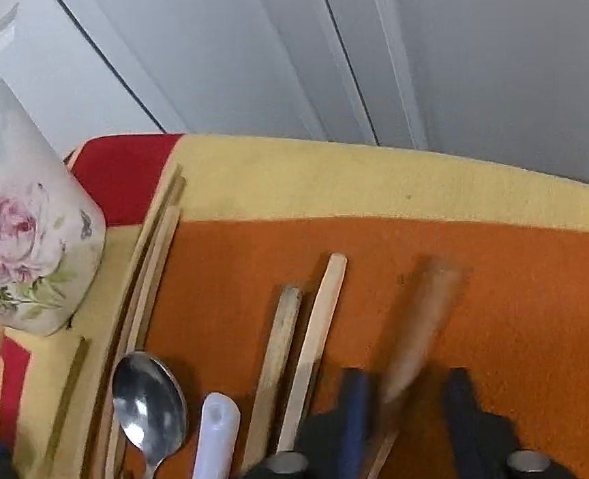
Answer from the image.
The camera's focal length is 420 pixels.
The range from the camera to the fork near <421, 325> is 12.5 cm.
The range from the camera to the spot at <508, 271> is 12.5 cm.
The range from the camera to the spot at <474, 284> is 12.8 cm.
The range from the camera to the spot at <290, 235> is 17.0 cm.
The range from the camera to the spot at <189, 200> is 20.9 cm.
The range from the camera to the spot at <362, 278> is 14.6 cm.
